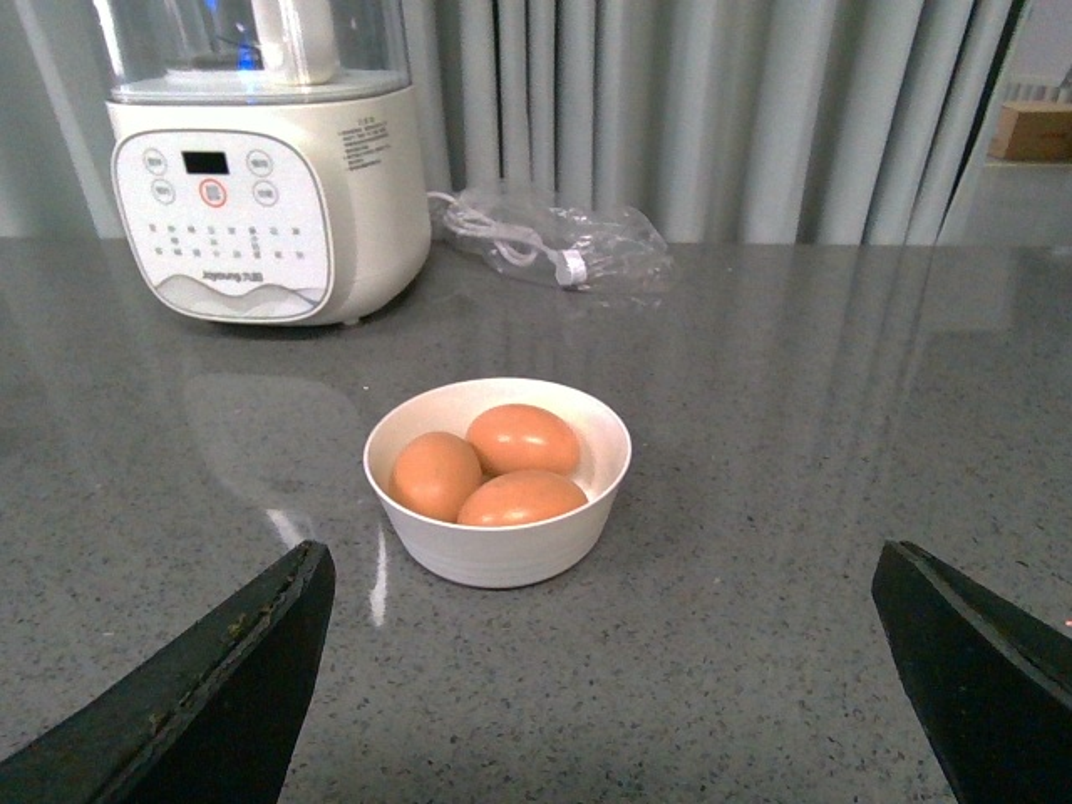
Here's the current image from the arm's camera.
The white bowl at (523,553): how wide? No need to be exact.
11 cm
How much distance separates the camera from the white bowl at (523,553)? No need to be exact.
27 cm
